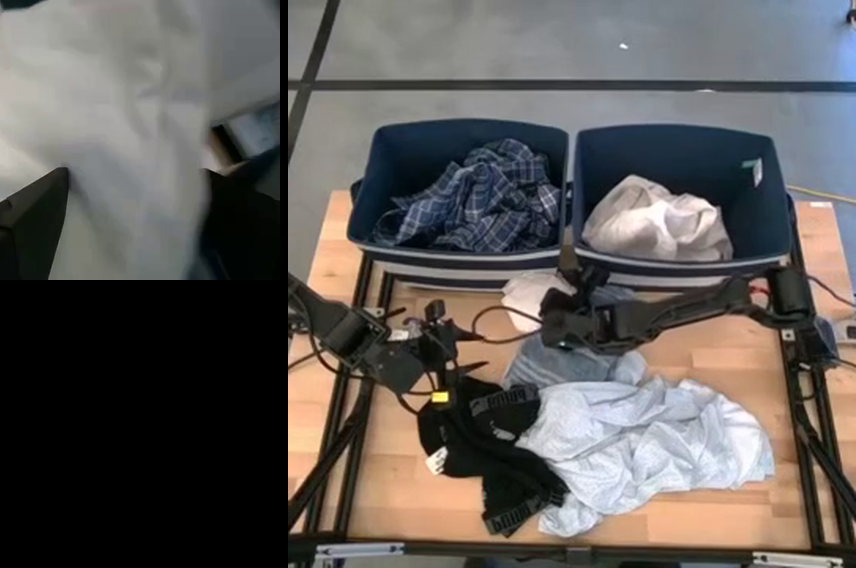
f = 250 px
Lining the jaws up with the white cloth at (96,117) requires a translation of 17 millimetres to the left and 25 millimetres up.
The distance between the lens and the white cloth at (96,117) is 112 millimetres.
